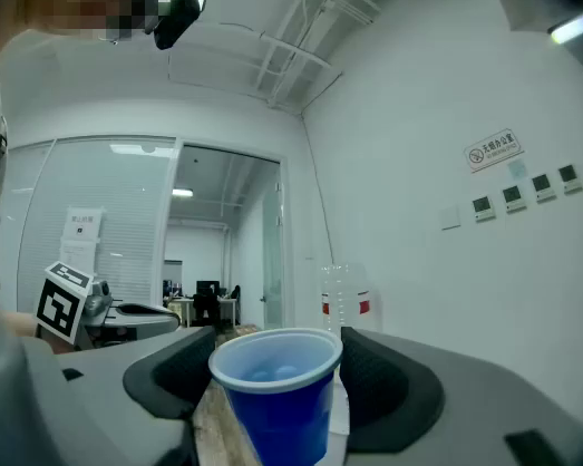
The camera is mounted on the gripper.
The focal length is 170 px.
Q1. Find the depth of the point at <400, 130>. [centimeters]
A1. I'd say 81.6 cm.

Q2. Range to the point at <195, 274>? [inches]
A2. Maybe 158.8 in.

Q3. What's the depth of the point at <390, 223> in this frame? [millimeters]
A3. About 869 mm from the camera.

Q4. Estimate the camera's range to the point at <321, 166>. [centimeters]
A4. Looks like 143.7 cm.

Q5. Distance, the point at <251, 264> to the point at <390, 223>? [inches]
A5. They're about 112.6 in apart.

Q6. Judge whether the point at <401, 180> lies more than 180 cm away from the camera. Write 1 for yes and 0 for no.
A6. 0

